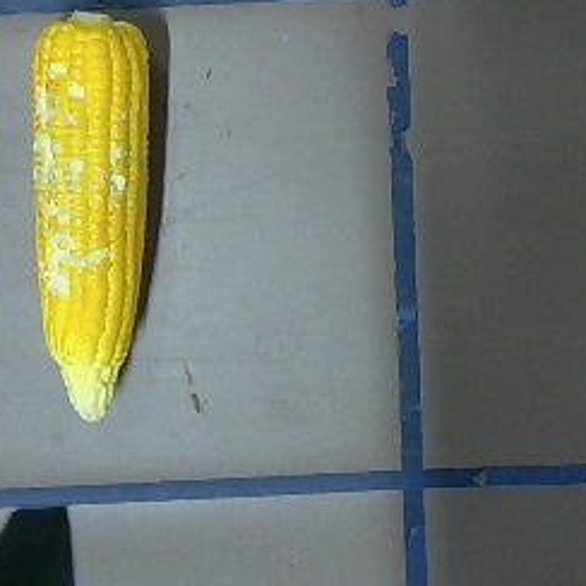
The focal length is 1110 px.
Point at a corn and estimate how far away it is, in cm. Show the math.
Pixel: (87, 58)
Edge pixels: (90, 15), (90, 419)
Span in the image = 419 - 15 = 404 px
Actual span ≈ 18.1 cm
Distance = focal length * actual span / span in the image = 1110 * 18.1 / 404 = 49.7 cm
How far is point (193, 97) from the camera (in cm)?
50.4
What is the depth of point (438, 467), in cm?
53.3
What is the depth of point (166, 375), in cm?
52.6
